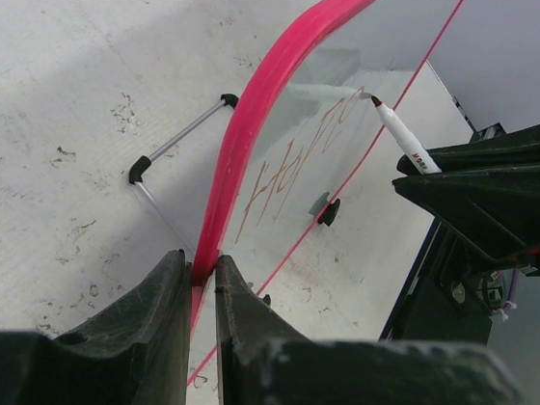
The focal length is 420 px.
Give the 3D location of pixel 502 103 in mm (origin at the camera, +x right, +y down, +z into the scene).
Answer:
(406, -173, 793)

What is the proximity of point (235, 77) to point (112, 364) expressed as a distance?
0.426 metres

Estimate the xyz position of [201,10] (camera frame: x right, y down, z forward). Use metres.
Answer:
(-0.074, -0.204, 0.441)

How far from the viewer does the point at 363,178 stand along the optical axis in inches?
21.00

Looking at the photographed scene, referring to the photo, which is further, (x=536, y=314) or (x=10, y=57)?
(x=536, y=314)

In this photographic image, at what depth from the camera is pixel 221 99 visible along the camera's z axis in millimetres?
423

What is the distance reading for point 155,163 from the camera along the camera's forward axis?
14.01 inches

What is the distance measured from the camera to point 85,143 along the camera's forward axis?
32.1 cm

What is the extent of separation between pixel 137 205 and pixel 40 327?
0.118m

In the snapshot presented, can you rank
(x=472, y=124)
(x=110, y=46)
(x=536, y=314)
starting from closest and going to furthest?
(x=110, y=46) < (x=536, y=314) < (x=472, y=124)

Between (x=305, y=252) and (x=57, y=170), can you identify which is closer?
(x=57, y=170)

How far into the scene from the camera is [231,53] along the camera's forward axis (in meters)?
0.451

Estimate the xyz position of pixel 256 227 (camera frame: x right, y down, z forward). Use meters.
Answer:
(-0.014, 0.023, 0.394)

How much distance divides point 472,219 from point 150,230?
0.760 ft

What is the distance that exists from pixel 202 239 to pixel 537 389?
2.379ft

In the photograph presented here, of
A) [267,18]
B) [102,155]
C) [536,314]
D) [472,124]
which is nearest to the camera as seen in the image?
[102,155]

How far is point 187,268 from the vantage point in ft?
0.429

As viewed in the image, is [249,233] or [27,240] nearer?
[27,240]

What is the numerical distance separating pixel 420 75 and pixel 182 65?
0.450 meters

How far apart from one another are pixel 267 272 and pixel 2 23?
307mm

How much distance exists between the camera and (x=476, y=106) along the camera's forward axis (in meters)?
0.816

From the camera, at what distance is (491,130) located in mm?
818

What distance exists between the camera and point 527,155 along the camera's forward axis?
262 millimetres
